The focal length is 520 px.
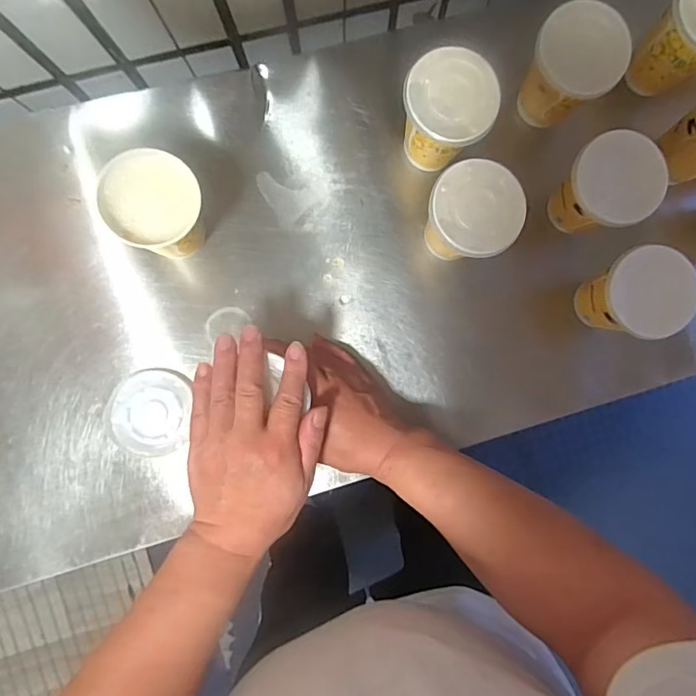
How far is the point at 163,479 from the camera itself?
515 mm

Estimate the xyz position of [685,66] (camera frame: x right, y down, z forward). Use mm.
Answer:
(313, -260, 448)

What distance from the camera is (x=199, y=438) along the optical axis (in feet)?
1.300

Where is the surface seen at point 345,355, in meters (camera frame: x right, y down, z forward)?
(0.000, 0.007, 0.500)

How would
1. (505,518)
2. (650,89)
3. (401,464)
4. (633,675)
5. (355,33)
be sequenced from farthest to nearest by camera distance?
(355,33), (650,89), (401,464), (505,518), (633,675)

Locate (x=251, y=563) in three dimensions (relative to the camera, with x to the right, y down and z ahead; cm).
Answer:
(-6.8, 15.7, 38.5)

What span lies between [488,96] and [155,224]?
0.289m

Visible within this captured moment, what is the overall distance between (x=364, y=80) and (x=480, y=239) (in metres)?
0.293

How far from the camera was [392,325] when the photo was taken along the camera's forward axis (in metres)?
0.524

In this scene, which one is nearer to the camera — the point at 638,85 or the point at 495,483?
the point at 495,483

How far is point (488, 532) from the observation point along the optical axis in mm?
385

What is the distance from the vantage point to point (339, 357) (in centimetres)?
49.0

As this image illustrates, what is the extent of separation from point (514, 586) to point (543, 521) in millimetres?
51

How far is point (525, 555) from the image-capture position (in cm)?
36.3

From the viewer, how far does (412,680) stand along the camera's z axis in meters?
0.302

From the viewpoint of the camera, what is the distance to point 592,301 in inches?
18.36

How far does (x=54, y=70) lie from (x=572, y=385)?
0.612 metres

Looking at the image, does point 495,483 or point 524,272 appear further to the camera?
point 524,272

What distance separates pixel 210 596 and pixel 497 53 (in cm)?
65.0

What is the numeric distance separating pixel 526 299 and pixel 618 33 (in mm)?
257

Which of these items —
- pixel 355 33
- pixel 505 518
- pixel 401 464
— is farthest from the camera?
pixel 355 33

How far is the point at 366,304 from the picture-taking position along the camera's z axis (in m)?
0.531
